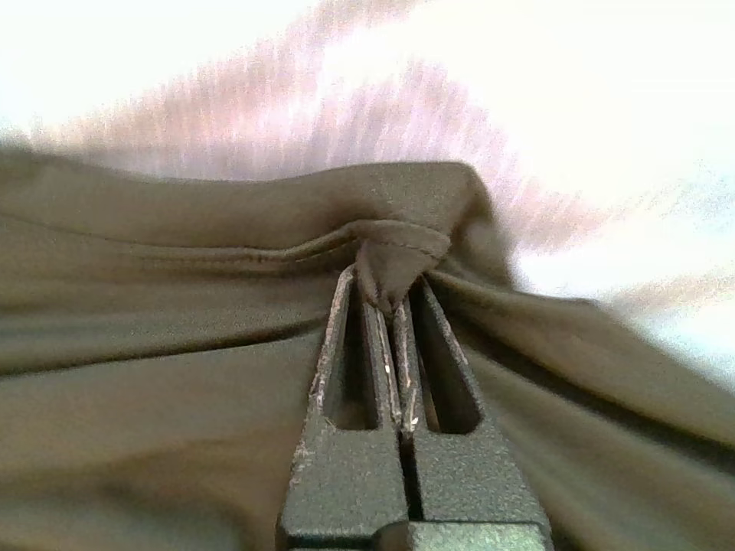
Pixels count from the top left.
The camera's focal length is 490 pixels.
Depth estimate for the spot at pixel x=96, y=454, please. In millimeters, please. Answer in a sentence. The distance between the lens and the spot at pixel x=96, y=454 is 149 millimeters.
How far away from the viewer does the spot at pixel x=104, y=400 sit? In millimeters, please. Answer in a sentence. The camera sees the spot at pixel x=104, y=400 at a depth of 149 millimeters.
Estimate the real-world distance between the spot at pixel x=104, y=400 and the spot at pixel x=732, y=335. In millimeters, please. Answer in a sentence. The actual distance between the spot at pixel x=104, y=400 and the spot at pixel x=732, y=335 is close to 190 millimeters.
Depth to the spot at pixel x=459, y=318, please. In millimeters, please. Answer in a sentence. The depth of the spot at pixel x=459, y=318 is 143 millimeters.
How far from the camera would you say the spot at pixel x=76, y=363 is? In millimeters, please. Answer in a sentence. The spot at pixel x=76, y=363 sits 156 millimeters from the camera.
